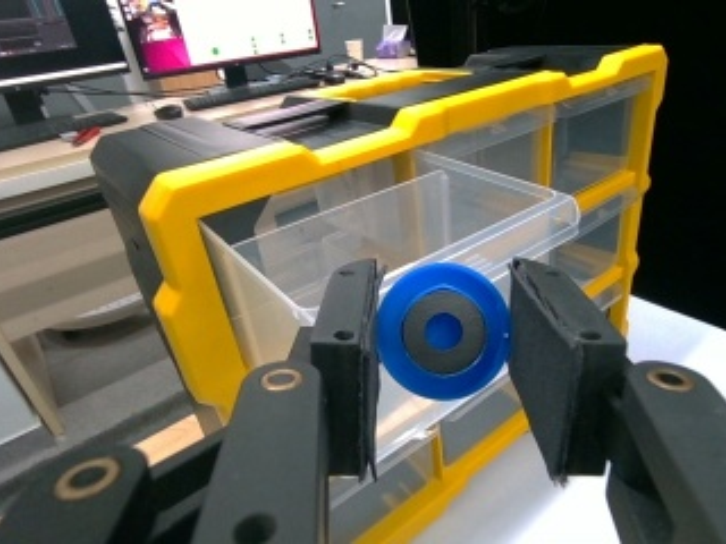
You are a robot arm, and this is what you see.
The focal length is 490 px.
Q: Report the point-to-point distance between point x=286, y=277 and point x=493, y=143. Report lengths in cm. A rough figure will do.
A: 16 cm
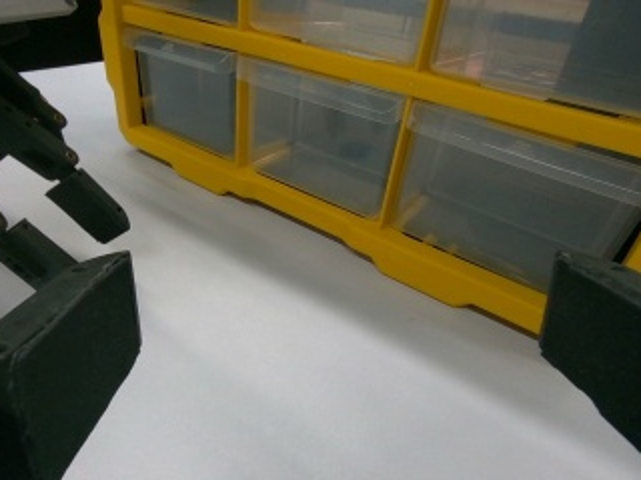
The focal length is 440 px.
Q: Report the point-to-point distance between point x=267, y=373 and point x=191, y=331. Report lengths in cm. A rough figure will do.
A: 5 cm
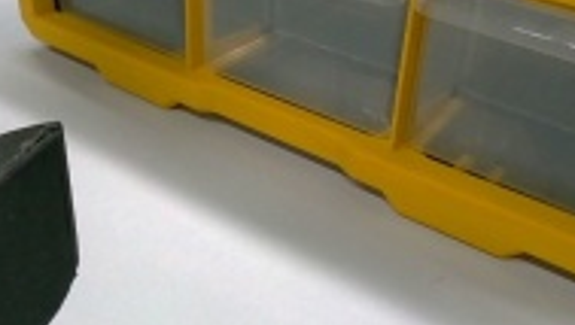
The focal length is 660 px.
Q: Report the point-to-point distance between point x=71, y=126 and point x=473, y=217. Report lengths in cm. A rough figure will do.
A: 20 cm
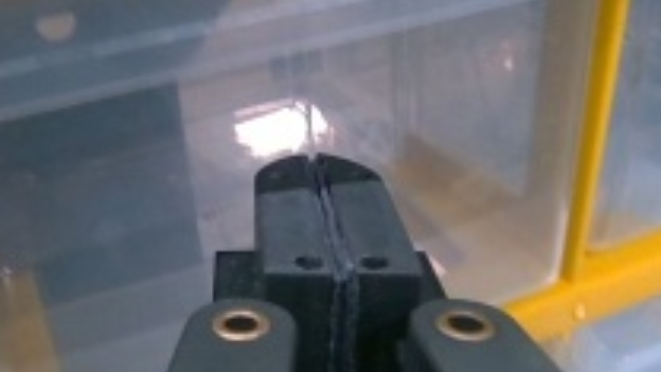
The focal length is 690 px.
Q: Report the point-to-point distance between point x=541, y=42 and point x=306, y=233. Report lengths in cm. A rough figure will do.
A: 7 cm
